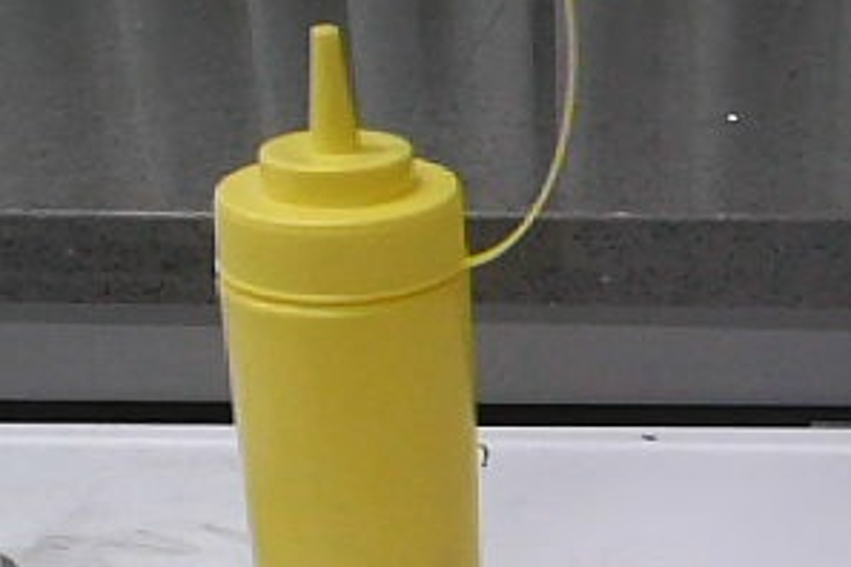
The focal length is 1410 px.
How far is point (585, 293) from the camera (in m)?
0.580
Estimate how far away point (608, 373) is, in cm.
59.9
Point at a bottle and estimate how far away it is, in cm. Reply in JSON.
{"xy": [339, 233], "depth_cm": 32.9}
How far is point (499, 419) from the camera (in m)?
0.613
